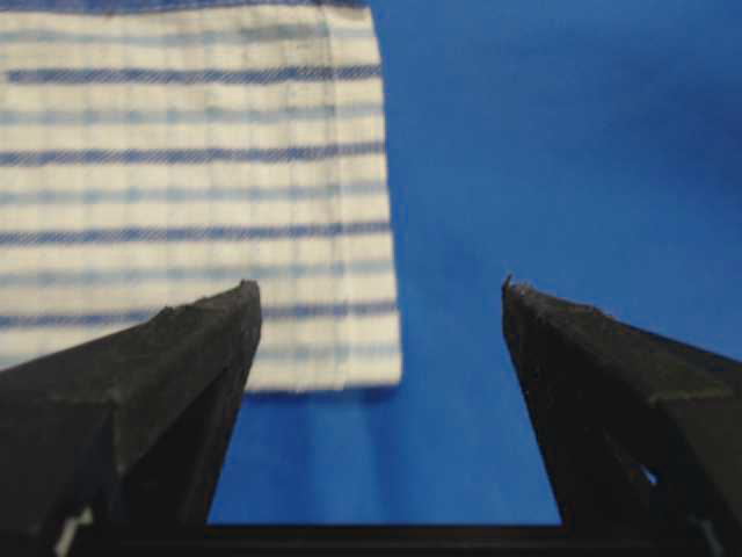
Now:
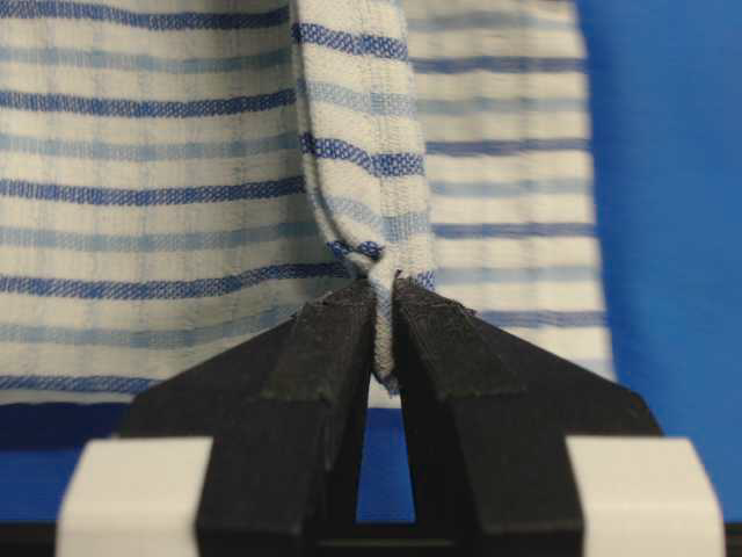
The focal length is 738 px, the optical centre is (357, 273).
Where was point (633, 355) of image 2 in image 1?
[425, 335]
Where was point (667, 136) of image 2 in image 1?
[459, 132]
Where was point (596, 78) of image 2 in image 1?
[395, 80]
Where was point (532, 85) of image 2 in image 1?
[335, 93]
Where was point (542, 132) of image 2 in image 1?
[344, 138]
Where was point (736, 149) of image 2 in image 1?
[521, 140]
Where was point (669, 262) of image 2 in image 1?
[458, 250]
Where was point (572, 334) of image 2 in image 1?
[369, 324]
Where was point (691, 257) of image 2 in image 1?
[477, 243]
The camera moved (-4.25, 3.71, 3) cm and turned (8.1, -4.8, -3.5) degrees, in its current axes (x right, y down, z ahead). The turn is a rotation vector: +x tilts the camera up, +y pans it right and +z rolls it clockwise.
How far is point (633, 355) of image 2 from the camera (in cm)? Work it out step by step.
Match in image 1: (425, 335)
Lens distortion: small
Without the rotation = (425, 335) rotated by (-8.1, 4.8, 3.5) degrees = (483, 450)
Disparity in x = 483 - 633 = -150 px
Pixels from centre = 483 - 357 = 126 px
Depth = (focal length · move right - pixels from centre · move ahead) / disparity = (738 · (-4.25) - 126 · 3) / (-150) = (-3136.5 - 378) / (-150) = -3514.5 / (-150) = 23.4 cm
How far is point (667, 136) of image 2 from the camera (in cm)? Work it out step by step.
Match in image 1: (459, 132)
Lens distortion: small
Without the rotation = (459, 132) rotated by (-8.1, 4.8, 3.5) degrees = (526, 245)
Disparity in x = 526 - 667 = -141 px
Pixels from centre = 526 - 357 = 169 px
Depth = (focal length · move right - pixels from centre · move ahead) / disparity = (738 · (-4.25) - 169 · 3) / (-141) = (-3136.5 - 507) / (-141) = -3643.5 / (-141) = 25.8 cm
